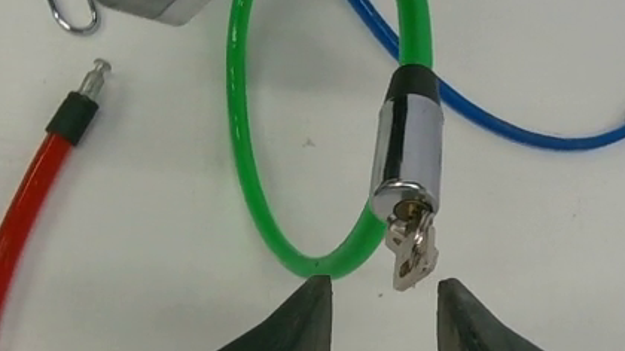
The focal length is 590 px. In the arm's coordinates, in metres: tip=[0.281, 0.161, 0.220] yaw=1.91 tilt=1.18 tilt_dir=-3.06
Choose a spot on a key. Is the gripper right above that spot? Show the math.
Key: at (414, 250)
Where the gripper would land: (189, 329)
Error right in the picture ≈ 0.018 m
Error up in the picture ≈ 0.015 m
Picture right, in the arm's axes = (cos(yaw), sin(yaw)) = (cos(1.91), sin(1.91)) = (-0.333, 0.943)
Picture up, in the arm's axes = (-sin(yaw), cos(yaw)) = (-0.943, -0.333)
Move = error right × picture right + error up × picture up = 0.018 × (-0.333, 0.943) + 0.015 × (-0.943, -0.333) = (-0.020, 0.012) m
Goal = tip + move = (0.281, 0.161) + (-0.020, 0.012) = (0.261, 0.173) m
Length of the move = √((-0.020)² + 0.012²) = 0.023 m
Lined up (within 0.02 m)? 0.023 ≥ 0.02, so no
